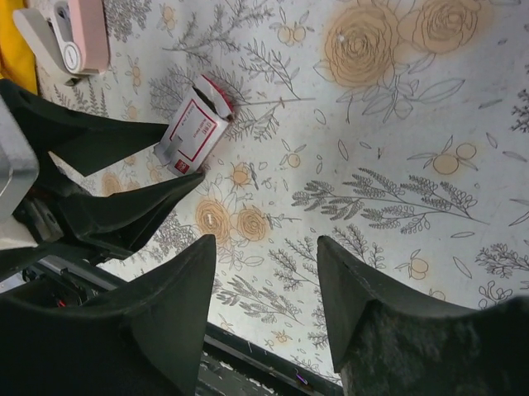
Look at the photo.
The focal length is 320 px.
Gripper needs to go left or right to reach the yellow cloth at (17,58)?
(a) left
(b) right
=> (a) left
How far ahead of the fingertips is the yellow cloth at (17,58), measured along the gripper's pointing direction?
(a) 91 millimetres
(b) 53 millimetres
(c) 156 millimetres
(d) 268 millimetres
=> (d) 268 millimetres
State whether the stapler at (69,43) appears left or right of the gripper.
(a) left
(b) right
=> (a) left
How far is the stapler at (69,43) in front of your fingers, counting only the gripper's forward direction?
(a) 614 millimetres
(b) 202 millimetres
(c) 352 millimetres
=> (b) 202 millimetres
